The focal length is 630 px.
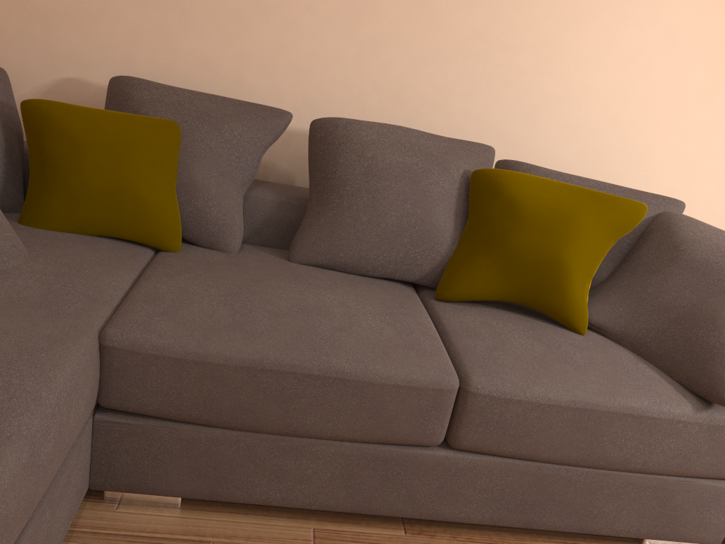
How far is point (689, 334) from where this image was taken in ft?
6.64

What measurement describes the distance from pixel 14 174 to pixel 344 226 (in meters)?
1.24

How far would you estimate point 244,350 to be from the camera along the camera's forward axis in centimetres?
169

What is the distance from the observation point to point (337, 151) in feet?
7.92

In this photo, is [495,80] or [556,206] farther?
[495,80]

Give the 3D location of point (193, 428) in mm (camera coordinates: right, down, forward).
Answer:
(-469, 436, 1745)

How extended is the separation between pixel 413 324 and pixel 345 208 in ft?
1.89

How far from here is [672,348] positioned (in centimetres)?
205

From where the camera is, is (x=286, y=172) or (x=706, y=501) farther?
(x=286, y=172)

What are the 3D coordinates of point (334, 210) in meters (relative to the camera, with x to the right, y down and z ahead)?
(-0.11, -0.23, 2.39)

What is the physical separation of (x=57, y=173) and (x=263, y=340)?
41.1 inches

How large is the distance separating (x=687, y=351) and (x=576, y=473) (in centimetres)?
53

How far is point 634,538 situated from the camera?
2121 millimetres

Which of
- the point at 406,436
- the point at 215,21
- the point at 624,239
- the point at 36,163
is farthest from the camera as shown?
the point at 215,21

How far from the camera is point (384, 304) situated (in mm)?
2144

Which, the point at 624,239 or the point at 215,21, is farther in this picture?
the point at 215,21

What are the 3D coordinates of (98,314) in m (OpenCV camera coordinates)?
(-0.72, 0.12, 1.72)

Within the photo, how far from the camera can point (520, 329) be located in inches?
84.8

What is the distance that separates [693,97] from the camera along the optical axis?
3.04 metres

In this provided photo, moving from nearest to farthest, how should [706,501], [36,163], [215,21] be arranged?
1. [706,501]
2. [36,163]
3. [215,21]

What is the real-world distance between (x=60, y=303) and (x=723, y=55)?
3051mm

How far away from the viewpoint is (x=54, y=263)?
1912mm

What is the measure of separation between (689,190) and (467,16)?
1454mm
